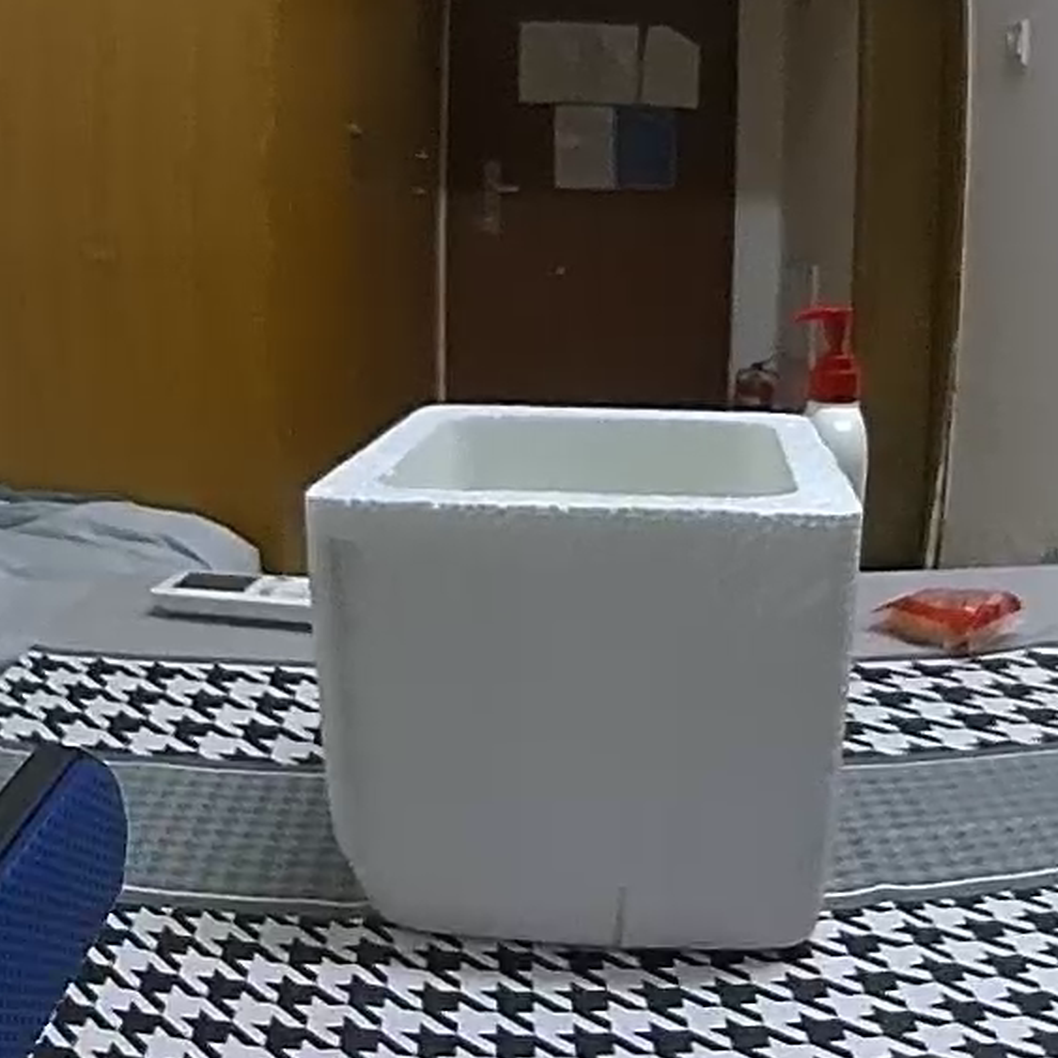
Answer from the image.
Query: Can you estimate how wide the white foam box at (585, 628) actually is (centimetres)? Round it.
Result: I'd put it at 17 cm.
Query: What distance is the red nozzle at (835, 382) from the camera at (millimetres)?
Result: Somewhere near 636 mm.
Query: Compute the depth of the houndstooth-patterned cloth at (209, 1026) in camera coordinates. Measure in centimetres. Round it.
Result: Close to 32 cm.
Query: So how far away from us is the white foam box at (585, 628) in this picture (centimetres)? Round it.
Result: Its depth is about 36 cm.
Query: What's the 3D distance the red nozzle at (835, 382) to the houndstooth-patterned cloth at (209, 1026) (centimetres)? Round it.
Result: Somewhere around 46 cm.
